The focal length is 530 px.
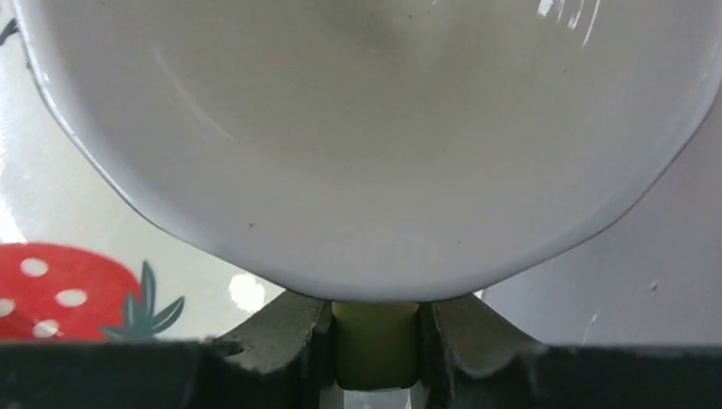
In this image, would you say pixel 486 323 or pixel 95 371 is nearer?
pixel 95 371

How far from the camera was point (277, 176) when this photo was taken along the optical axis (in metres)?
0.076

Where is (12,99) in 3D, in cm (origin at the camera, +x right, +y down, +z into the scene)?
(-10.9, -3.3, 17.0)

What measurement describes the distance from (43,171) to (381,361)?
0.141 m

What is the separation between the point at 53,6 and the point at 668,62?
8.1 cm

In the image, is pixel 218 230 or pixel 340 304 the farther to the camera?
pixel 340 304

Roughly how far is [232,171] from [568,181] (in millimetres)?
48

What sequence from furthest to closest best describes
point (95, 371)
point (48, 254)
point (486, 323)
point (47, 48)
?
1. point (48, 254)
2. point (486, 323)
3. point (47, 48)
4. point (95, 371)

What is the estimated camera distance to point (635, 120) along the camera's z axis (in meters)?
0.074

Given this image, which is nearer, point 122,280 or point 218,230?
point 218,230

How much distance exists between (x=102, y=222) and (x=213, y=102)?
134 millimetres

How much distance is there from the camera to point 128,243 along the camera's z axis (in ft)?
0.634

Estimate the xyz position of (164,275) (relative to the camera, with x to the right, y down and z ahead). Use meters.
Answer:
(-0.072, 0.026, 0.200)

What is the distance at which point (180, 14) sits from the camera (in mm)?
76

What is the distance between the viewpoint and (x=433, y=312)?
9.1cm

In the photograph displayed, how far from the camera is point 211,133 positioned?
7.5 cm

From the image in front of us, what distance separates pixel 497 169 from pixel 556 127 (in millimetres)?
11

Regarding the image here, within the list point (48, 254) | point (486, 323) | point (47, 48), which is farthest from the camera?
point (48, 254)

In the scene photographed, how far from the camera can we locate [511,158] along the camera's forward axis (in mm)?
78

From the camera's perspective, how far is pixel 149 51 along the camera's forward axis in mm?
73

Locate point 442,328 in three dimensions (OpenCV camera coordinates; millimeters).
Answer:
(13, 19, 82)

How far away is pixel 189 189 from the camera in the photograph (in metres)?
0.072

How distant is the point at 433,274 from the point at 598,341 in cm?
14.1
